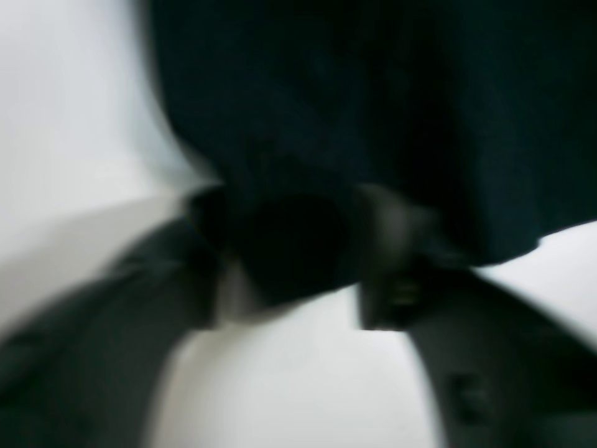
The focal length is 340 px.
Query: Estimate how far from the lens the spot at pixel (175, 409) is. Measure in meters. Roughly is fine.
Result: 0.12 m.
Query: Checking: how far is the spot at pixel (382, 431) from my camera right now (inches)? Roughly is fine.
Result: 5 in.
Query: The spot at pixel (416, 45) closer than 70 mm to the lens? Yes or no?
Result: No.
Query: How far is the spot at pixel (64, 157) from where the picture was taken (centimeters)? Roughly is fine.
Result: 11 cm.
